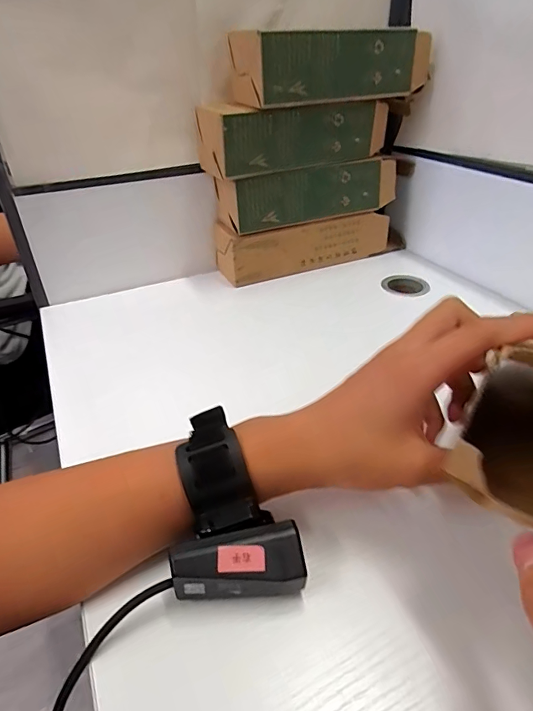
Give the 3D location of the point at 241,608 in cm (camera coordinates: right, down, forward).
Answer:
(-1.3, 13.8, 24.3)

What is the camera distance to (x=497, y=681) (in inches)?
8.17

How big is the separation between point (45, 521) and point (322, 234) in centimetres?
46.9

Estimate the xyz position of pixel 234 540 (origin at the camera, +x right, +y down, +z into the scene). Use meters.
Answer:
(-0.017, 0.099, 0.236)

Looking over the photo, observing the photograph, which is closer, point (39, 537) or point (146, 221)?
point (39, 537)

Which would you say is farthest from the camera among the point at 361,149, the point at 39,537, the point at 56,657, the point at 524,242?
the point at 56,657

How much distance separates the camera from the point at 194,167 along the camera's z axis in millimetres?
543

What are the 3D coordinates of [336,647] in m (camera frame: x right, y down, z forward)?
(0.036, 0.149, 0.227)

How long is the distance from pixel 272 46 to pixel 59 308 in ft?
1.22

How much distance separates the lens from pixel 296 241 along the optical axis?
1.882ft

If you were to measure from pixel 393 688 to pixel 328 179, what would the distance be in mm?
507

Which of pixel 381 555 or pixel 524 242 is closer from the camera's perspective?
pixel 381 555

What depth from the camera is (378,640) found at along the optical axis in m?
0.23

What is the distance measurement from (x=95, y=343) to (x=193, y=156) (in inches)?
10.22

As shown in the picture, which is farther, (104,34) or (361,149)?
(361,149)

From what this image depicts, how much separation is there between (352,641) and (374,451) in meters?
0.10

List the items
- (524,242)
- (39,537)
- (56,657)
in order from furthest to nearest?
1. (56,657)
2. (524,242)
3. (39,537)

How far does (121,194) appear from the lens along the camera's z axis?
0.53 metres

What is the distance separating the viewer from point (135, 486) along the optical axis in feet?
0.80

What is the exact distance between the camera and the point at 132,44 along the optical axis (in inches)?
17.84

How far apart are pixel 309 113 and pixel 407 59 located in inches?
5.23

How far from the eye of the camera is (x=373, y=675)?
215 mm

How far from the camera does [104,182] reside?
0.51 metres
